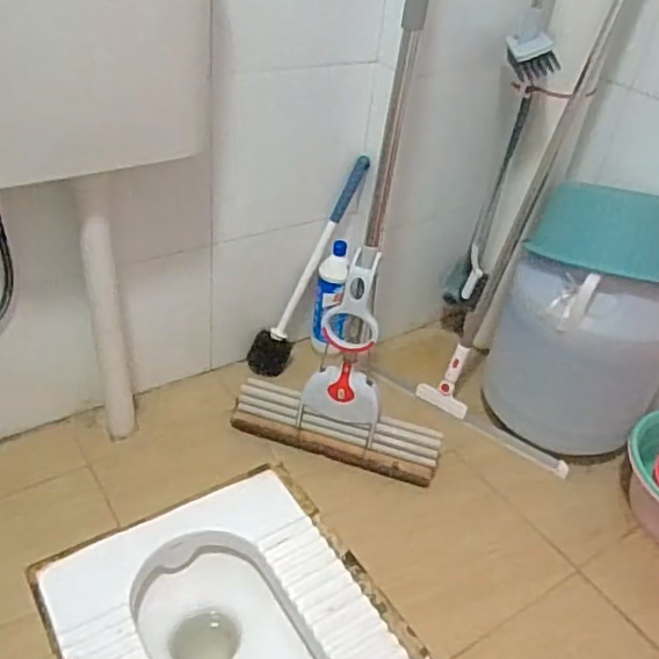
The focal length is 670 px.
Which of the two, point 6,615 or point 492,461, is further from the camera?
point 492,461

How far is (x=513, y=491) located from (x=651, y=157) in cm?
68.5

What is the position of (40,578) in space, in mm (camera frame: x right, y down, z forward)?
(-447, 384, 1038)

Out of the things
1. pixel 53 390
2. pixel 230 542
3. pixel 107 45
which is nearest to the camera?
pixel 107 45

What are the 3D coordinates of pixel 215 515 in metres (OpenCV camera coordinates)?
(-0.194, 0.315, 1.141)

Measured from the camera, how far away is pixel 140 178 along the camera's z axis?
3.425 feet

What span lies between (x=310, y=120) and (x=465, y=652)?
0.917m

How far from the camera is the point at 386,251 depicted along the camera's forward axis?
5.087ft

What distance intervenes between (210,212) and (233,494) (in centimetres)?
50.4

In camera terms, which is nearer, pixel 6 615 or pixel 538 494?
pixel 6 615

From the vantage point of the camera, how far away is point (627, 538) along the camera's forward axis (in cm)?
118.2

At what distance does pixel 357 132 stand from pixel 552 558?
32.78 inches

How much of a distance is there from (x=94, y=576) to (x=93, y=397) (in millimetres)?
360

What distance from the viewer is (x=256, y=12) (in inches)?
42.30

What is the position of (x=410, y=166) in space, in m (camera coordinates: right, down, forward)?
(0.175, -0.355, 1.461)

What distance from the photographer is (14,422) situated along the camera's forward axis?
1227 millimetres

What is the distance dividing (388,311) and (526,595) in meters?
0.710

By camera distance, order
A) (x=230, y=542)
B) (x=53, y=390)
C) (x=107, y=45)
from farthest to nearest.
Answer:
(x=53, y=390) > (x=230, y=542) > (x=107, y=45)

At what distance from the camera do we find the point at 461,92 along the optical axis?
1334mm

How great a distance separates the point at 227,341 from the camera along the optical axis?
4.616ft

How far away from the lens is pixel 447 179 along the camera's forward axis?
1432mm

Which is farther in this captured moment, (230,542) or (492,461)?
(492,461)

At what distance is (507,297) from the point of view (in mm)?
1279
